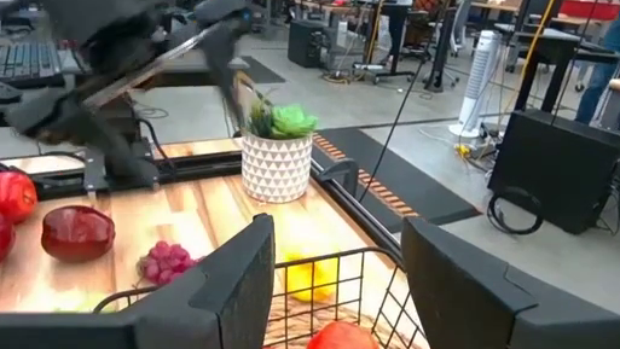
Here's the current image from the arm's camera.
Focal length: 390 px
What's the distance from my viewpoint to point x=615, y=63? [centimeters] 253.7 cm
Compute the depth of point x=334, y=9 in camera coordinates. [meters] 4.751 m
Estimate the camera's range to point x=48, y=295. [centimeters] 48.9 cm
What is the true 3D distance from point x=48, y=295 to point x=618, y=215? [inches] 116.0 in
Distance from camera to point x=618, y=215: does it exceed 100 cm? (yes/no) yes
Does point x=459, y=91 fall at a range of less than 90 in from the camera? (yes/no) no
